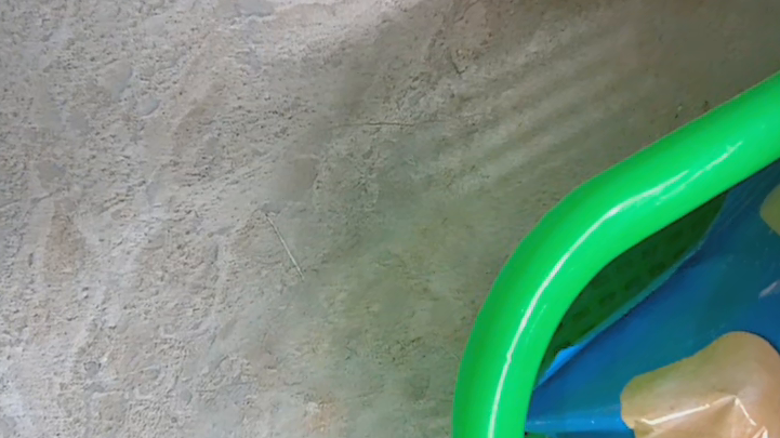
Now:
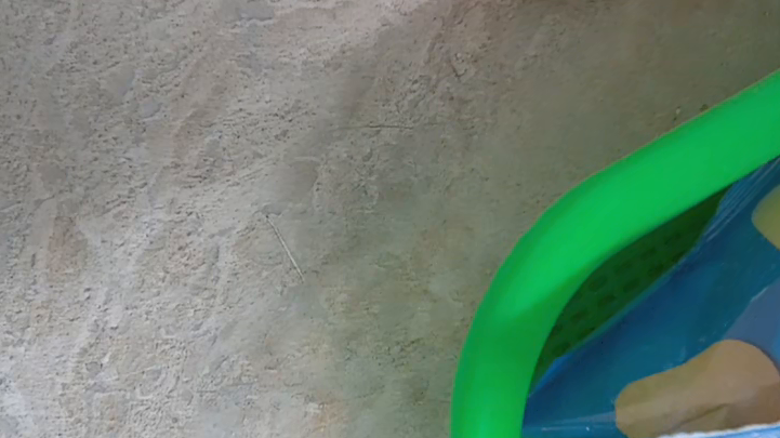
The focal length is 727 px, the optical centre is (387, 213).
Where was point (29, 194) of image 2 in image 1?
[26, 192]
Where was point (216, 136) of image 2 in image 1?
[215, 134]
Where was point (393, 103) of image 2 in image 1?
[393, 100]
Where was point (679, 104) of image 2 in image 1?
[681, 101]
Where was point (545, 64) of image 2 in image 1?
[547, 61]
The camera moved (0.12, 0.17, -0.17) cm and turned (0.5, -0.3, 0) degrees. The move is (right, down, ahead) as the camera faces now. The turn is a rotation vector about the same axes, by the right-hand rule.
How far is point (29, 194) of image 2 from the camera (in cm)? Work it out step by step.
Same point in image 1: (26, 192)
Lens distortion: small
With the camera's turn undone = (26, 192) rotated by (-0.5, 0.3, 0) degrees = (31, 198)
Disparity in y = 198 - 194 = 4 px, too small to triangulate
Estimated depth ~ 22.3 cm
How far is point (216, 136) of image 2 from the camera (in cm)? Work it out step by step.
Same point in image 1: (215, 134)
Lens distortion: small
With the camera's turn undone = (215, 134) rotated by (-0.5, 0.3, 0) degrees = (219, 141)
Disparity in y = 141 - 136 = 5 px, too small to triangulate
Estimated depth ~ 23.5 cm
